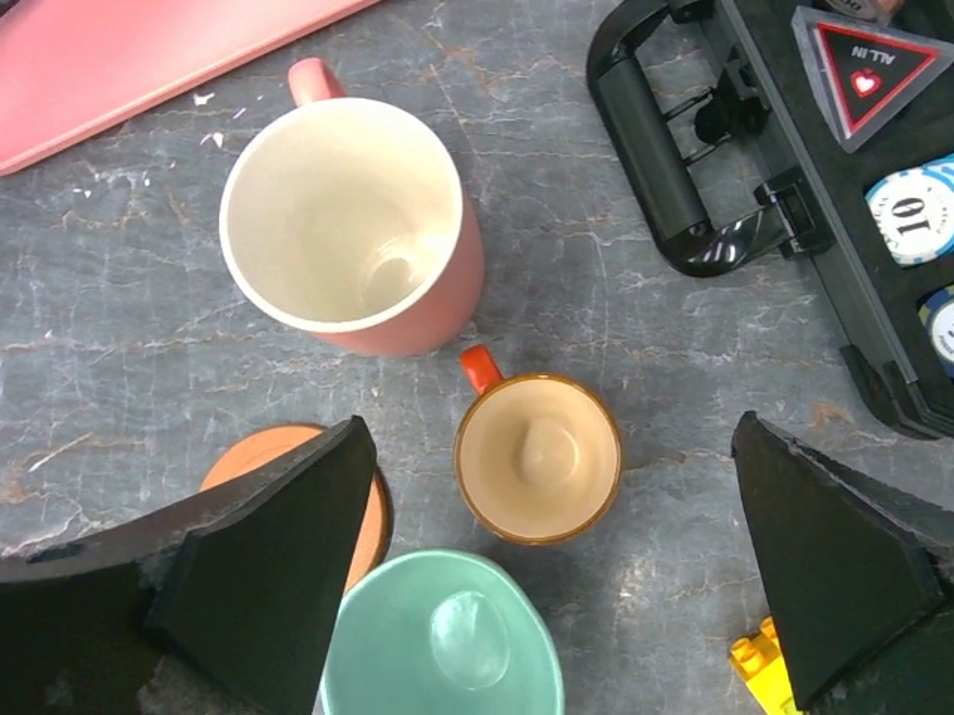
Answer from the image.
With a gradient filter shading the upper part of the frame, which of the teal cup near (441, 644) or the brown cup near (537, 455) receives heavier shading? The brown cup.
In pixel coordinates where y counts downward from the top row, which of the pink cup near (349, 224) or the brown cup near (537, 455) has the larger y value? The brown cup.
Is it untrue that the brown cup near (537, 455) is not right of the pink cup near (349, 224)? Yes.
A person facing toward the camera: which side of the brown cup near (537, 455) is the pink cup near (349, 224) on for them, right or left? Right.
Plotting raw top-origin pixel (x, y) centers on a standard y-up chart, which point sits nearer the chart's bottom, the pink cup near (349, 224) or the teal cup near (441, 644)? The pink cup.
